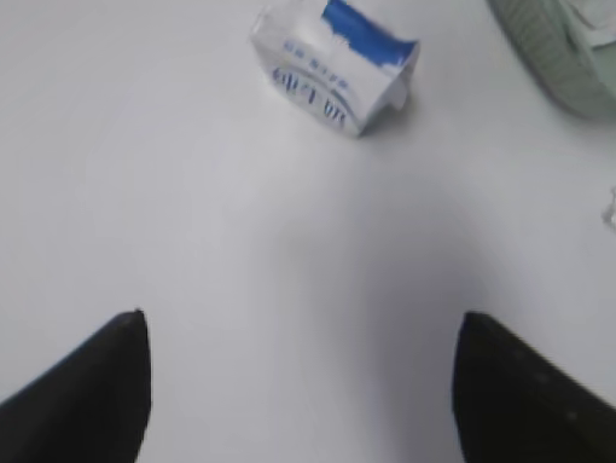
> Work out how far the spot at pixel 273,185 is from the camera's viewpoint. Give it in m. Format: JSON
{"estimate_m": 0.349}
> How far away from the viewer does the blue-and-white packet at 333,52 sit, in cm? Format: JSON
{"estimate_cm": 24.4}
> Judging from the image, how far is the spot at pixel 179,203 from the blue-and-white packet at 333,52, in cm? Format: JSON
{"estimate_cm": 14.9}
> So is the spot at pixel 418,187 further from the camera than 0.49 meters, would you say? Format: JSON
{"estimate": false}
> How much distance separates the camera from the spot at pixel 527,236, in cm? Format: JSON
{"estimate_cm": 34.8}
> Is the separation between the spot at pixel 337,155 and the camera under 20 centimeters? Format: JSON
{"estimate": false}
